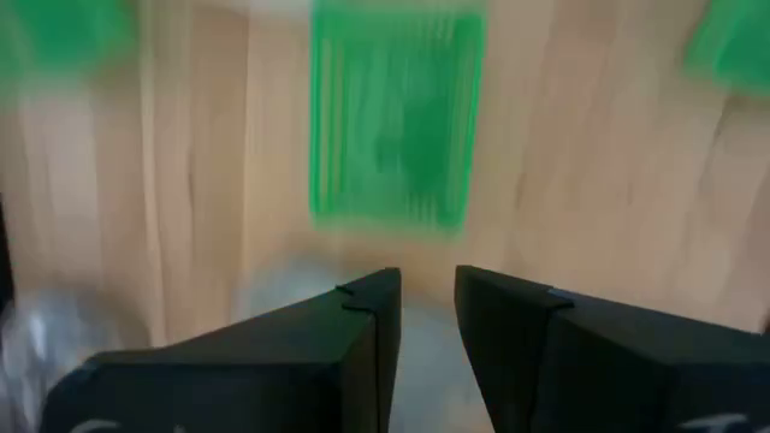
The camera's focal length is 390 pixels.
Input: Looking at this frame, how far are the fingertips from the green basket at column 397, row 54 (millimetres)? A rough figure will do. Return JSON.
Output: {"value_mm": 223}
